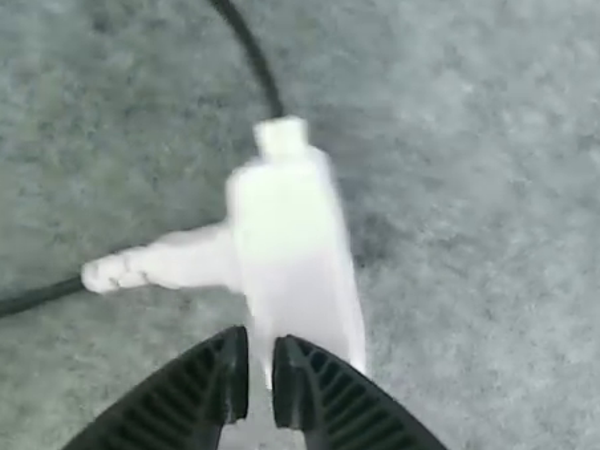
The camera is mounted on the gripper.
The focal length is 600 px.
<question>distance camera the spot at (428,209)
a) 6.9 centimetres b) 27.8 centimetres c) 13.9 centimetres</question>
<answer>c</answer>
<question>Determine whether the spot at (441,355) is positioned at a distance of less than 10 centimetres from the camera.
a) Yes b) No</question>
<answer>b</answer>
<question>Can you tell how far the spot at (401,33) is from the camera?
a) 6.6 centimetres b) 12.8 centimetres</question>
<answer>b</answer>
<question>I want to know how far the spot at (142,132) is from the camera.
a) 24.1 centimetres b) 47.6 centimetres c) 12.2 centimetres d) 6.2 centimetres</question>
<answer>c</answer>
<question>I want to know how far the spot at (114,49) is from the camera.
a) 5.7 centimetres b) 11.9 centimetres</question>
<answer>b</answer>
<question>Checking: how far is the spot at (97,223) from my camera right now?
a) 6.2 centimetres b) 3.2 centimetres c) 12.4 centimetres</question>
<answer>c</answer>
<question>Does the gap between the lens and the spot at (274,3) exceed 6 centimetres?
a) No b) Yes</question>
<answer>b</answer>
